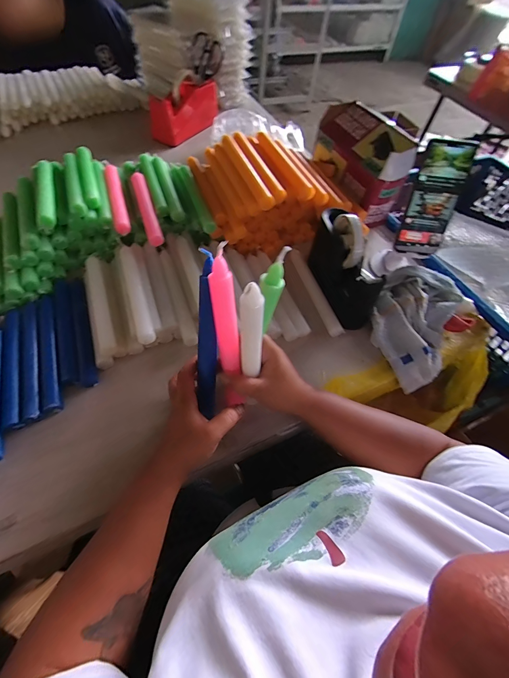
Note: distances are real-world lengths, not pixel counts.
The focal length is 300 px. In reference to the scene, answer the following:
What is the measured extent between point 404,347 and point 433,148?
296 mm

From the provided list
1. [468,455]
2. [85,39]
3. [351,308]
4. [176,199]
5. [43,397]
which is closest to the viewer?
[468,455]

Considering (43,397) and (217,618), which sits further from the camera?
(43,397)

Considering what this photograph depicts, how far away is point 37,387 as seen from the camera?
399mm

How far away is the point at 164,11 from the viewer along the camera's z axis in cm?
87.0

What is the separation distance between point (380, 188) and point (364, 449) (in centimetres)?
48.3

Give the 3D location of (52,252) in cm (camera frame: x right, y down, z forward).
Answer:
(-32.9, -14.1, 49.1)

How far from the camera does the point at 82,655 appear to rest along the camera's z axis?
23.6 cm

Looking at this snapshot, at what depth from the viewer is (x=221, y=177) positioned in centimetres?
55.9

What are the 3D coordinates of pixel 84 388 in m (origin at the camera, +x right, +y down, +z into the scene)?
(-0.232, 0.067, 0.411)

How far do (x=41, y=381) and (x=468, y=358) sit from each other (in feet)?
2.191

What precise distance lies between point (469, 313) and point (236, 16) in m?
0.992

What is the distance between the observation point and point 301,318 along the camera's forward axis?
49.1 cm

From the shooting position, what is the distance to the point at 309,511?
263mm

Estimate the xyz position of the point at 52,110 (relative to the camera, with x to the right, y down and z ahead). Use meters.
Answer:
(-0.541, -0.613, 0.807)

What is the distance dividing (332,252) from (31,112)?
2.939 ft

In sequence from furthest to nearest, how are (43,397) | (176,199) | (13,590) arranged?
1. (13,590)
2. (176,199)
3. (43,397)

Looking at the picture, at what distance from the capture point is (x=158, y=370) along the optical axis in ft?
1.438

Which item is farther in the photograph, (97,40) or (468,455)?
(97,40)

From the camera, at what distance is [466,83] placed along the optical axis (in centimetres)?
123.9

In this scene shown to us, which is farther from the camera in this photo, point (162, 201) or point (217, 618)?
point (162, 201)

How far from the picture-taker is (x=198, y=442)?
310 mm

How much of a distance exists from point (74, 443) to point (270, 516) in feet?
0.868
